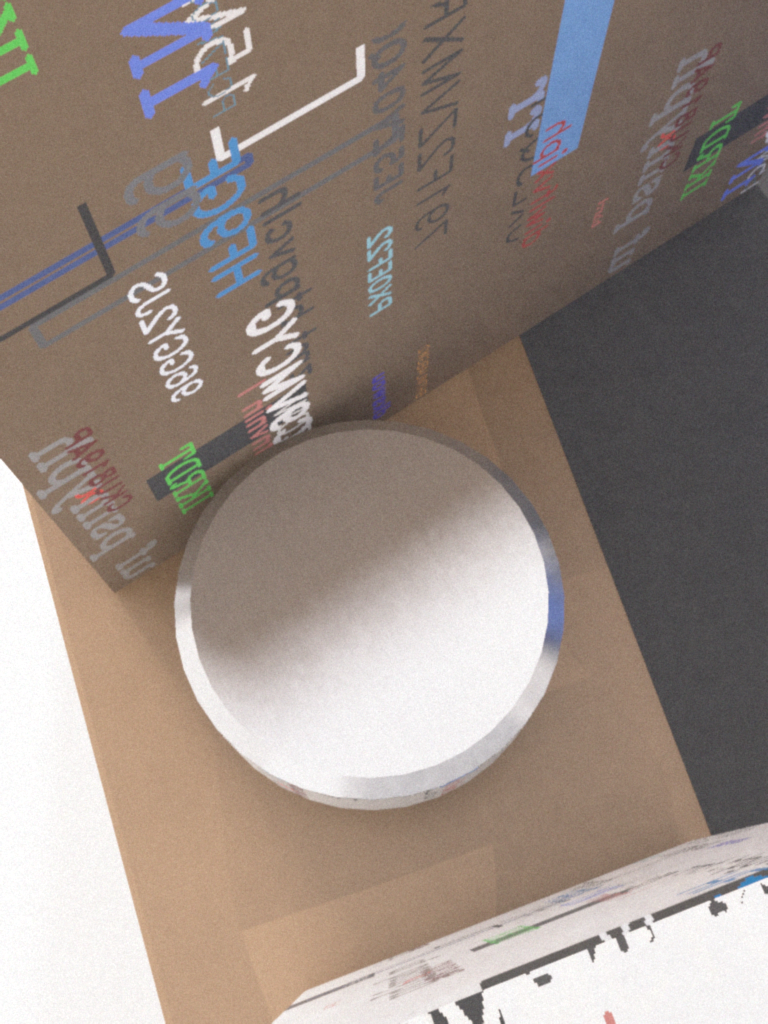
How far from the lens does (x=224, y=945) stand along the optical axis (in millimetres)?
267

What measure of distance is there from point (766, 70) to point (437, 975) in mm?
211

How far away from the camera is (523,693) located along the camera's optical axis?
250 mm

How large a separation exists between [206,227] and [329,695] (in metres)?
0.106

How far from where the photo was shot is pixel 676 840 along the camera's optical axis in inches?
10.78

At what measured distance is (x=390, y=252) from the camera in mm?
229

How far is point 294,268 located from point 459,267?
0.054 m

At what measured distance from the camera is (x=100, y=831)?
93.0 cm

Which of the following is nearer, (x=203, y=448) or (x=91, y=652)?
(x=203, y=448)

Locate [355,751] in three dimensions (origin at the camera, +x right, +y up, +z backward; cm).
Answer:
(-0.6, -4.9, -24.6)

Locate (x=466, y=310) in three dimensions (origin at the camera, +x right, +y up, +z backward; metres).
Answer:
(0.019, 0.047, -0.277)

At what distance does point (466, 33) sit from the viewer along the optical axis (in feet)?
0.602

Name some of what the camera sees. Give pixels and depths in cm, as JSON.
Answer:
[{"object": "can", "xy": [369, 613], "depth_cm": 25.5}]

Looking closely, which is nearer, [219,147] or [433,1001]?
[433,1001]

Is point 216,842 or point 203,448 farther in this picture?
point 216,842

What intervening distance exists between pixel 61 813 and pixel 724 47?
2.728ft

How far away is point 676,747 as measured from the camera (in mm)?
281

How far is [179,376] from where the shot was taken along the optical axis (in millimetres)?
219
